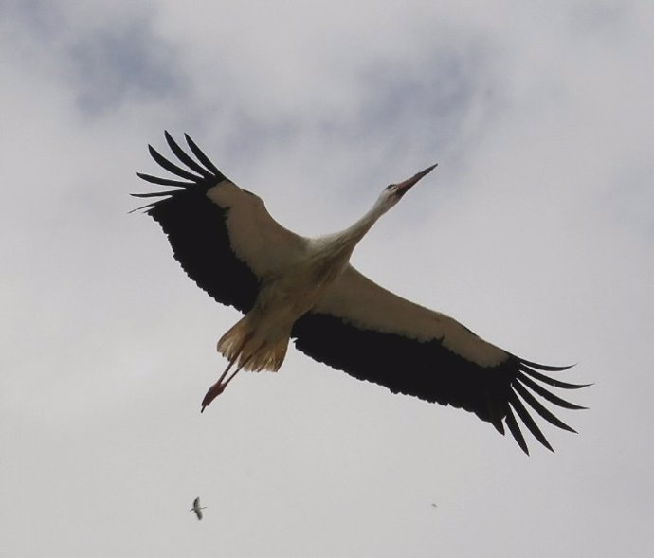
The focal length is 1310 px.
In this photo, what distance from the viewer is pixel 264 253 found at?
11547mm

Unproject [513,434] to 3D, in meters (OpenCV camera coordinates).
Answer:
(1.73, 1.45, 12.15)

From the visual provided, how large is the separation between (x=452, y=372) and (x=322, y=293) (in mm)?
1803

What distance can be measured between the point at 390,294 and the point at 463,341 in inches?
34.0

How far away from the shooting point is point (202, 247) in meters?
11.5

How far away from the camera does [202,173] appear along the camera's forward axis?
10.9 metres

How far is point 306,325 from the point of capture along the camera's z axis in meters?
12.3

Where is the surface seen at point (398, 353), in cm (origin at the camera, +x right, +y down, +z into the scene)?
(68, 71, 1237)

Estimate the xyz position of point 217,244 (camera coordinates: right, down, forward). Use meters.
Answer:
(-0.96, -0.30, 11.49)

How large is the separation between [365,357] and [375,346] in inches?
5.8

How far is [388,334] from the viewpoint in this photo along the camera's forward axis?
40.7 ft

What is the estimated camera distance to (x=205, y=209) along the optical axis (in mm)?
11188

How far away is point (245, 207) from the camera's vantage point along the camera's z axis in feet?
36.8

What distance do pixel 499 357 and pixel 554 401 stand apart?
75 centimetres

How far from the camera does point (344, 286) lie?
39.6 ft

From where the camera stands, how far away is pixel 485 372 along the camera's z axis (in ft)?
40.8

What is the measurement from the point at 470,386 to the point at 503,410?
0.39 meters

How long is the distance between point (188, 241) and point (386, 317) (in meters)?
2.14
